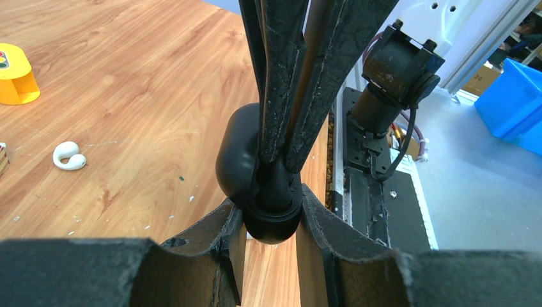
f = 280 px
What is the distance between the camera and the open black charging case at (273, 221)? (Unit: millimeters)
102 millimeters
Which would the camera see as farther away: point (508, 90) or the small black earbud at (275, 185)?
point (508, 90)
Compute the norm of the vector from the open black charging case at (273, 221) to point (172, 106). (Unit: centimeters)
28.5 centimeters
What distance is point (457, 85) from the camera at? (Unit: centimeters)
65.2 centimeters
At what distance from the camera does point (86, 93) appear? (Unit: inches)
12.4 inches
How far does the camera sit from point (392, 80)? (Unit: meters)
0.338 meters
